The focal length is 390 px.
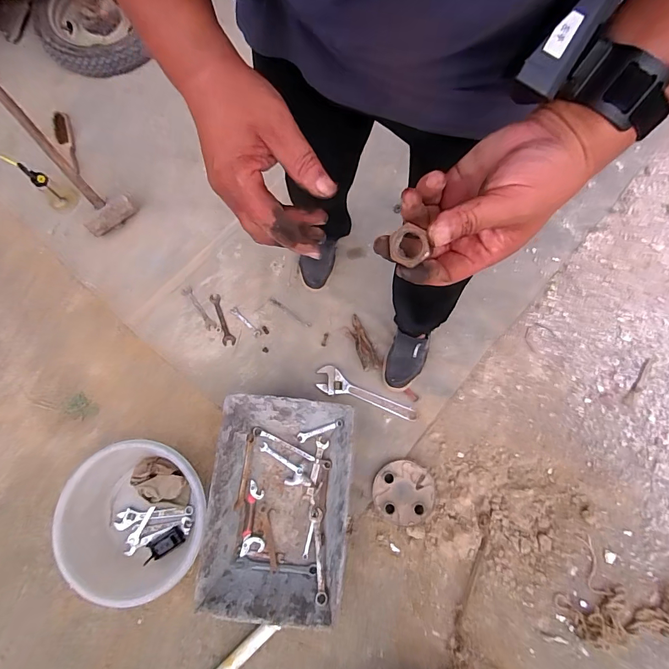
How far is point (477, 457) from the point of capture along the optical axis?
99.8 cm

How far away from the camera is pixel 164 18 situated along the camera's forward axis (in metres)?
0.252

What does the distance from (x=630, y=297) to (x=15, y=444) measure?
1.724 metres

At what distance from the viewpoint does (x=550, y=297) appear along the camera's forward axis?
111.3 centimetres

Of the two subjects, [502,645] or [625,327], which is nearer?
[502,645]

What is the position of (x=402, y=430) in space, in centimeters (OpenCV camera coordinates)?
(17.9, 25.2, 101.4)

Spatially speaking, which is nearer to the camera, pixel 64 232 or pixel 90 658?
pixel 90 658

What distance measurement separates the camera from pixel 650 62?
23.3 cm

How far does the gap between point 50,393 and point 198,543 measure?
1.967 ft

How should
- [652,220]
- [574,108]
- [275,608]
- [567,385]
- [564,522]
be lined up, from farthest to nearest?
[652,220], [567,385], [564,522], [275,608], [574,108]

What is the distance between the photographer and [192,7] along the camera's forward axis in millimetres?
251

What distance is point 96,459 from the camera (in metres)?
0.919

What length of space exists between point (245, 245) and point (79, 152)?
2.084ft

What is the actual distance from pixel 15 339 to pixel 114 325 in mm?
299

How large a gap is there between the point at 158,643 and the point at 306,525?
0.431 metres

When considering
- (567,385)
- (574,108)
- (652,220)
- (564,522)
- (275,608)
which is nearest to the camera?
(574,108)

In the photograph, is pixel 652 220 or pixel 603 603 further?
pixel 652 220

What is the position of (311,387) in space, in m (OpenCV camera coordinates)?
(-0.061, 0.141, 1.037)

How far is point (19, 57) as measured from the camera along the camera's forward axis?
1272mm

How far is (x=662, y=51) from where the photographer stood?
231mm

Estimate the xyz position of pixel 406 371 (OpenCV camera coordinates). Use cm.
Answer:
(19.0, 9.8, 101.9)

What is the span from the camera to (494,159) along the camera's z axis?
0.284 m

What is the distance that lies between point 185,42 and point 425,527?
100.6 centimetres
